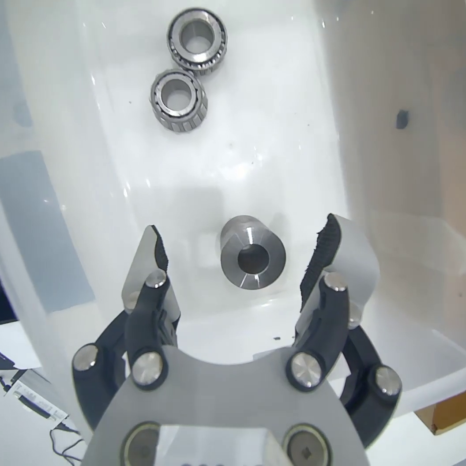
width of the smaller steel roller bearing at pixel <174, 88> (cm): 3
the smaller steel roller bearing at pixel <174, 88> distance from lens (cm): 14
